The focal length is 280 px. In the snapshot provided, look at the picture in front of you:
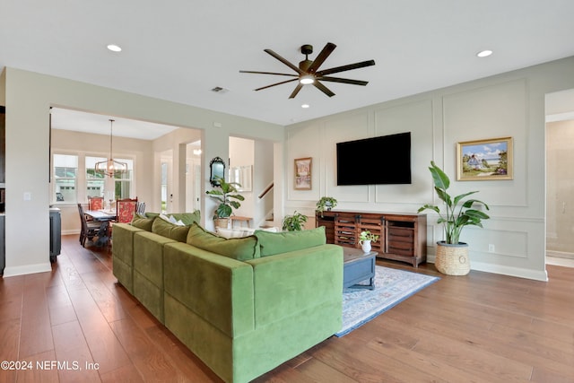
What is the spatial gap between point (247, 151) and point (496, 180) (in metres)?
6.07

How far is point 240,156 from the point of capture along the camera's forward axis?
8.62 m

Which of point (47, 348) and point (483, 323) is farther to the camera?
point (483, 323)

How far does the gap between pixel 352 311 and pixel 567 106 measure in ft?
15.7

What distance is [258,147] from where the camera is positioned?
8.04m

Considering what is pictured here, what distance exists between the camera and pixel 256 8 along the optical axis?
2.62m

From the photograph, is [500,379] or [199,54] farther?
[199,54]

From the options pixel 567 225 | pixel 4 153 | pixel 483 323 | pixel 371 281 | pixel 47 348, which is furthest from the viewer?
pixel 567 225

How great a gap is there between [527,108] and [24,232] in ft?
23.8

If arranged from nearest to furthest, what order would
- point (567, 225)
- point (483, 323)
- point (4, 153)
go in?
point (483, 323) < point (4, 153) < point (567, 225)

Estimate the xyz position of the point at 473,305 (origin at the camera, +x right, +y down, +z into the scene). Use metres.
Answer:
(1.96, 1.20, 2.95)

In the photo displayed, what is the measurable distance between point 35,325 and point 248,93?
4.08 meters

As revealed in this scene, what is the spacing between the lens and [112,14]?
8.91ft

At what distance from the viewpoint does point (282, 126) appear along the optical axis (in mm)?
7254

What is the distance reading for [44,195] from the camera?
409 cm

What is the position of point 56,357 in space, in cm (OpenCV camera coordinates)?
(-163, 117, 199)

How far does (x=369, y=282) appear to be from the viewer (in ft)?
11.9

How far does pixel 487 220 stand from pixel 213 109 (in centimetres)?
532

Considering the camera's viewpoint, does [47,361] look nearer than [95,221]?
Yes

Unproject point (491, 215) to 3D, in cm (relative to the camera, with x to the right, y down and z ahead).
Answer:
(305, 36, 418)

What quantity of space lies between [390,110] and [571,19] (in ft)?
8.82

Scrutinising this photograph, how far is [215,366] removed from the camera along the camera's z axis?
1.72 meters

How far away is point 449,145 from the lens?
4613mm
